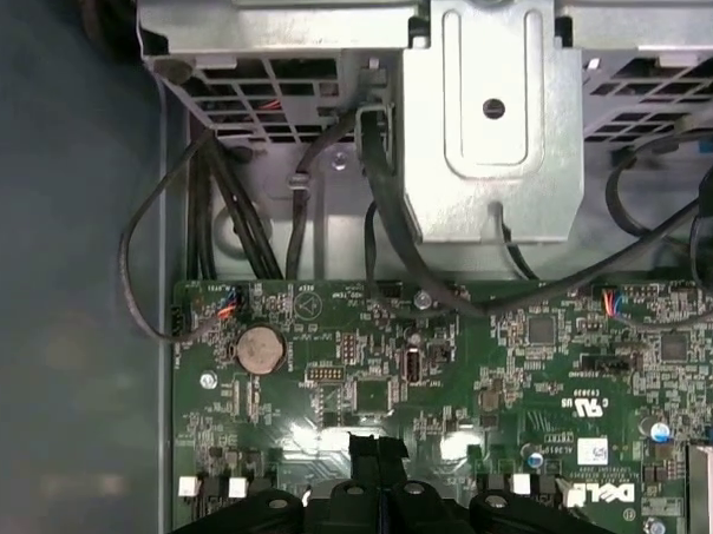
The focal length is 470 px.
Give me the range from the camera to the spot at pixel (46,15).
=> About 12.9 centimetres.
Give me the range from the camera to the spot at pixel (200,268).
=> About 22.3 centimetres.
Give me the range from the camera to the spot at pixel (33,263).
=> About 12.3 centimetres.
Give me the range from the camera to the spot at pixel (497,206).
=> About 12.6 centimetres.
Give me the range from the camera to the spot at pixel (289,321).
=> About 20.7 centimetres.
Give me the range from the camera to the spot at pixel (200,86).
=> About 15.4 centimetres.
